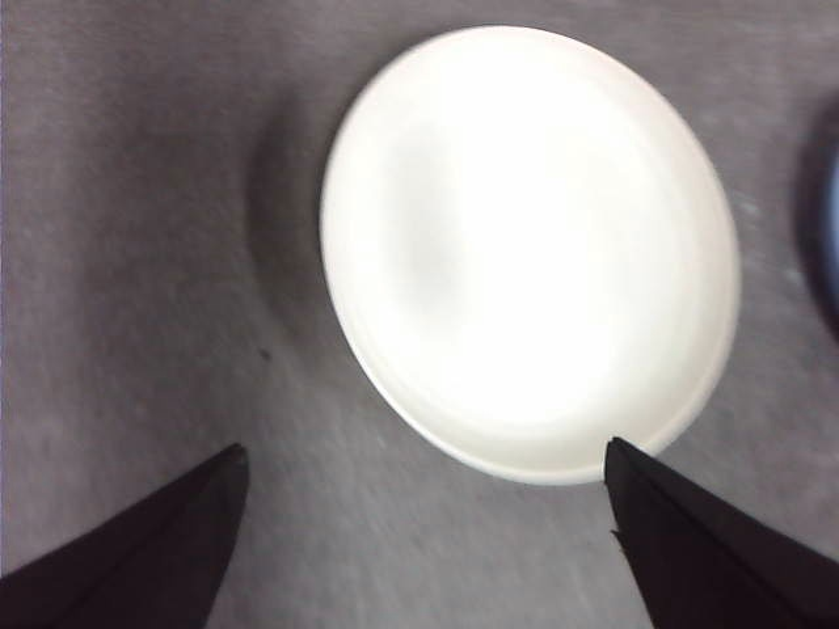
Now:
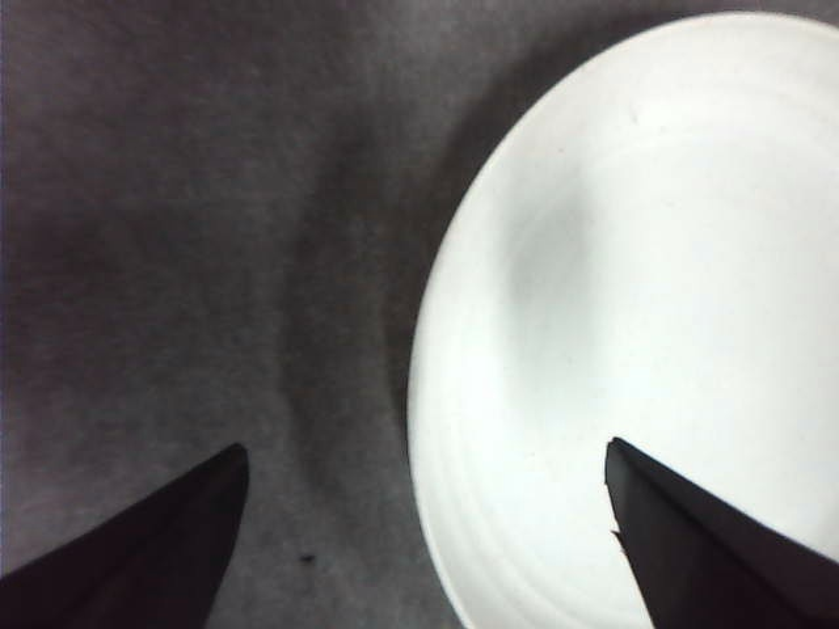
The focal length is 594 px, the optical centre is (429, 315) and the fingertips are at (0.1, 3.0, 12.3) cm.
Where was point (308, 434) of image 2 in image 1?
[264, 274]
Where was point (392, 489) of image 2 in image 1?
[319, 314]
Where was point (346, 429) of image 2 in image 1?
[288, 274]
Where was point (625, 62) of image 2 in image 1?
[455, 46]
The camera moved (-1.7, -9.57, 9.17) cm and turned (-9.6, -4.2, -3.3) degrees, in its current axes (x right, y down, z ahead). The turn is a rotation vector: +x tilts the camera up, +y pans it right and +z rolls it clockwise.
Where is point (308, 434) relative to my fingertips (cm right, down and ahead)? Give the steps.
Match in image 1: (264, 274)
Lens distortion: small
Corrected for the turn = (264, 274) rotated by (9.6, 4.2, 3.3) degrees = (312, 165)
Parallax in y = 165 - 434 = -269 px
Pixels from centre = 165 - 315 = -150 px
Depth = (focal length · move down - pixels from centre · move ahead) / parallax = (594 · (-9.57) - (-150) · 9.17) / (-269) = (-5684.58 - (-1375.5)) / (-269) = -4309.08 / (-269) = 16.0 cm
Right of the camera = (x - centre x) · depth / focal length = (308 - 429) · 16.0 / 594 = -3.3 cm
Down from the camera = (y - centre y) · depth / focal length = (434 - 315) · 16.0 / 594 = 3.2 cm
Offset = (right, down, depth) - fingertips = (-3.3, 3.2, 16.0) - (0.1, 3.0, 12.3) = (-3.4, 0.2, 3.7) cm
Between the fingers? no
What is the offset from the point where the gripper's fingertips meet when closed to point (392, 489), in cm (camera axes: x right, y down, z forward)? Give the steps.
Match in image 1: (319, 314)
Lens distortion: small
Corrected for the turn = (319, 314) rotated by (9.6, 4.2, 3.3) degrees = (365, 209)
Parallax in y = 209 - 489 = -280 px
Pixels from centre = 209 - 315 = -106 px
Depth = (focal length · move down - pixels from centre · move ahead) / parallax = (594 · (-9.57) - (-106) · 9.17) / (-280) = (-5684.58 - (-972.02)) / (-280) = -4712.56 / (-280) = 16.8 cm
Right of the camera = (x - centre x) · depth / focal length = (392 - 429) · 16.8 / 594 = -1.0 cm
Down from the camera = (y - centre y) · depth / focal length = (489 - 315) · 16.8 / 594 = 4.9 cm
Offset = (right, down, depth) - fingertips = (-1.0, 4.9, 16.8) - (0.1, 3.0, 12.3) = (-1.1, 1.9, 4.5) cm
Between the fingers? no
